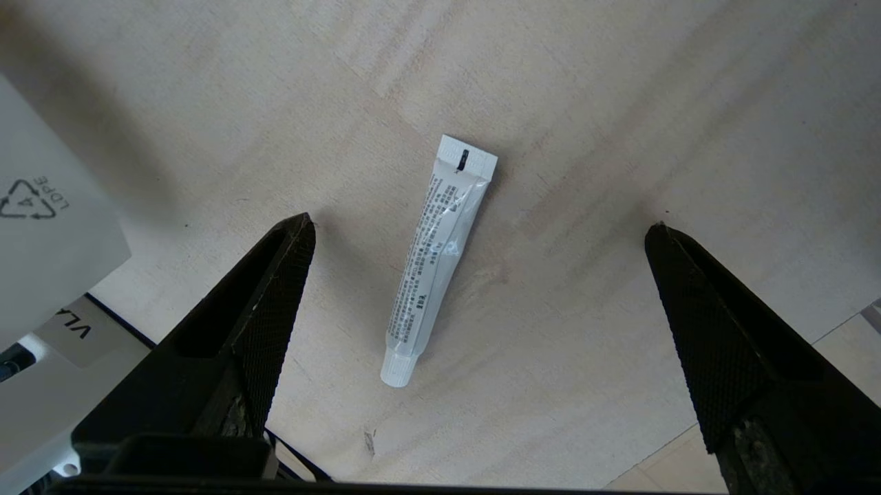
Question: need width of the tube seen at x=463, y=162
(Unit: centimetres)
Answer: 1.4

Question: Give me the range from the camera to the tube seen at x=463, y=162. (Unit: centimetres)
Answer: 11.6

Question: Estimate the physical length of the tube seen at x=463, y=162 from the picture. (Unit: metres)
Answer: 0.074

